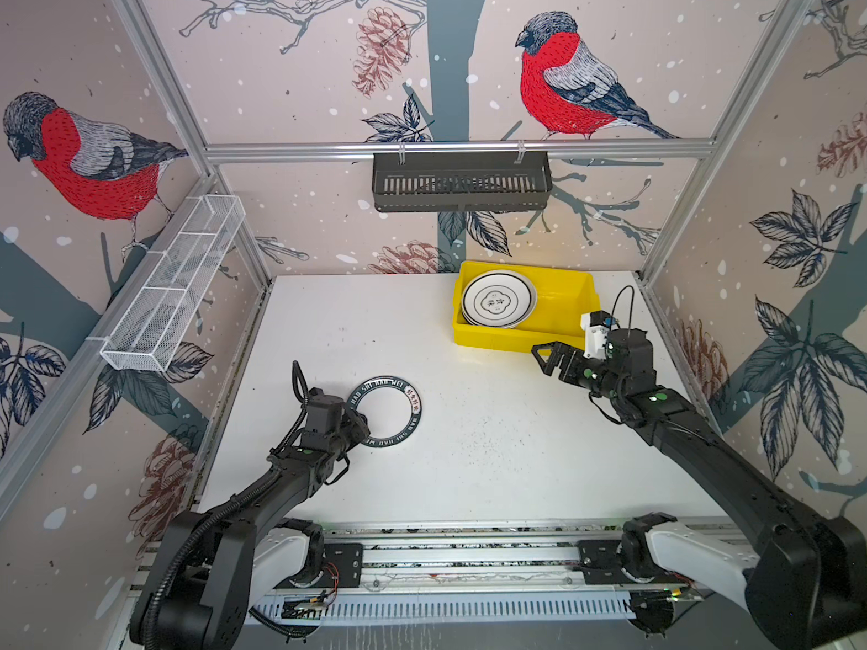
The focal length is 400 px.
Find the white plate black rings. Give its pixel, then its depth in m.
(494, 299), 1.106 m
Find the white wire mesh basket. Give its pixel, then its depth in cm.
(153, 324), 73.3 cm
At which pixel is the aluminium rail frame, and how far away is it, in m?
(473, 557), 0.762 m
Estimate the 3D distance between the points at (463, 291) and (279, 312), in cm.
54.3
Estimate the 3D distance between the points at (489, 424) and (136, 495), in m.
0.718
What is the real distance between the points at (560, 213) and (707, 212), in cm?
36.2
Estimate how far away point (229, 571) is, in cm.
41.3
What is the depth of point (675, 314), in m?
1.153
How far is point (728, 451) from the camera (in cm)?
50.9
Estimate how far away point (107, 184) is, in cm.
71.8
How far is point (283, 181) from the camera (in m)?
1.049
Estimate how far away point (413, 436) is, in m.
0.916
